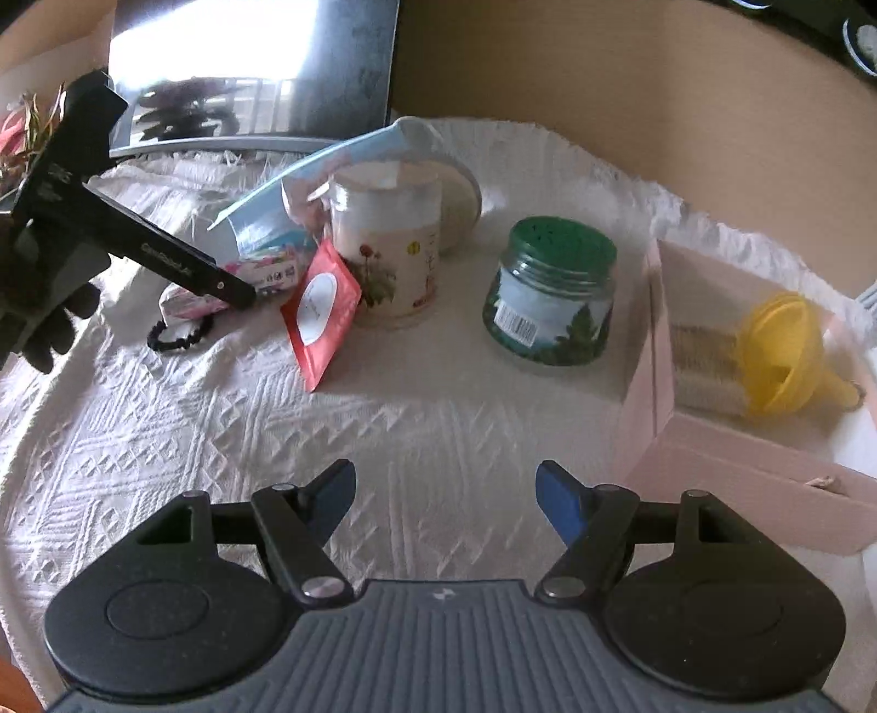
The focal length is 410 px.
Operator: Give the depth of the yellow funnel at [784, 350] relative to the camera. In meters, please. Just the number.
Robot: 0.202
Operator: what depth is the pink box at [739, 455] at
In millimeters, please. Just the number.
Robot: 141
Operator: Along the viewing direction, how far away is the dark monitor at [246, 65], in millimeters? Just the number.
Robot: 321
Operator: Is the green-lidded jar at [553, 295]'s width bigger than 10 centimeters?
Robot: nope
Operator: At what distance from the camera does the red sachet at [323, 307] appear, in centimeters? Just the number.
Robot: 24.1
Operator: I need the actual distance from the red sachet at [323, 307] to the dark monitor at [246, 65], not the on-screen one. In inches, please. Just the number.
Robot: 13.5
